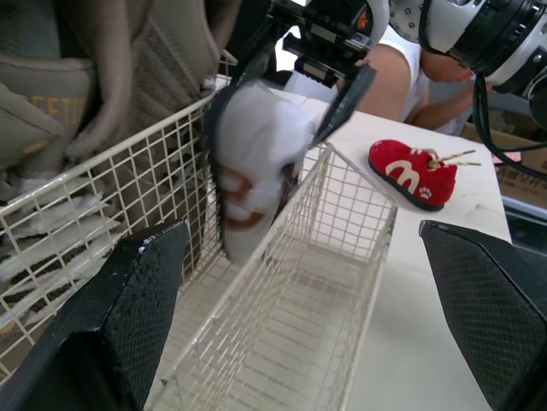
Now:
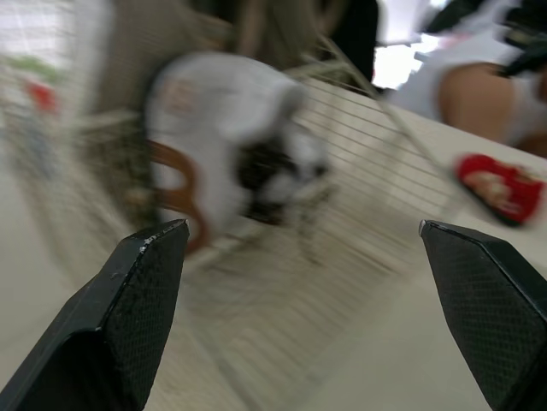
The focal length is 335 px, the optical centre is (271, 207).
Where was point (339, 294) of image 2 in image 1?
[289, 330]
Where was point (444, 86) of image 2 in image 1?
hidden
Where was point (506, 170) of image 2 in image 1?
[419, 157]
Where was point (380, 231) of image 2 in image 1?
[316, 243]
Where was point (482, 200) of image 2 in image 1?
[402, 189]
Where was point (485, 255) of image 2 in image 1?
on the gripper
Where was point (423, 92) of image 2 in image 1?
hidden
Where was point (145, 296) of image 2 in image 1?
on the gripper
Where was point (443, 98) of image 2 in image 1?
hidden
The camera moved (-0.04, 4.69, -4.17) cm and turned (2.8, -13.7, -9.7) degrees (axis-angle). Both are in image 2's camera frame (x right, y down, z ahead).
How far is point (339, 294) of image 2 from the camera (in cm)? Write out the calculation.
Same point in image 1: (289, 330)
Lens distortion: small
Without the rotation = (289, 330) rotated by (-2.8, 13.7, 9.7) degrees = (349, 362)
Disparity in y = 362 - 294 = 68 px
Pixels from centre = 362 - 207 = 155 px
Depth = (focal length * move down - pixels from centre * move ahead) / disparity = (335 * 4.69 - 155 * (-4.17)) / 68 = (1571.15 - (-646.35)) / 68 = 2217.5 / 68 = 32.6 cm
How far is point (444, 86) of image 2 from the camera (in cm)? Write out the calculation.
Same point in image 1: hidden, so can't triangulate
Estimated depth ≈ 78.9 cm
